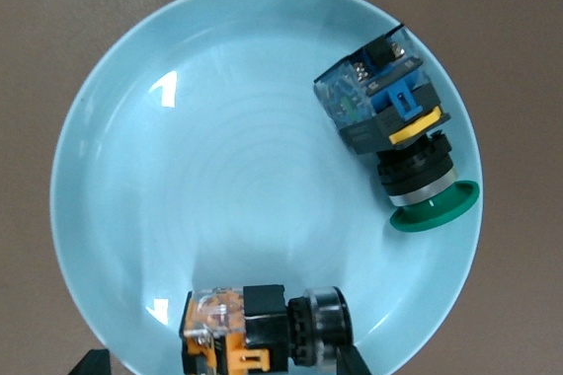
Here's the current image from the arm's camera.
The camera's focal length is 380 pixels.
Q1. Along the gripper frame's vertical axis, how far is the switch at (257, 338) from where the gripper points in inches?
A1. 0.6 inches up.

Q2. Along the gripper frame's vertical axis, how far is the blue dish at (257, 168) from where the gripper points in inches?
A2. 3.2 inches up.

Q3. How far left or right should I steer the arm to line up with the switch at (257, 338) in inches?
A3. 0.5 inches right.

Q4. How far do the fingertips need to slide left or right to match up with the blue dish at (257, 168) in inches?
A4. 0.5 inches right.

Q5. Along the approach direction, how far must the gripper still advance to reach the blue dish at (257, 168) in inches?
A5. 0.7 inches.

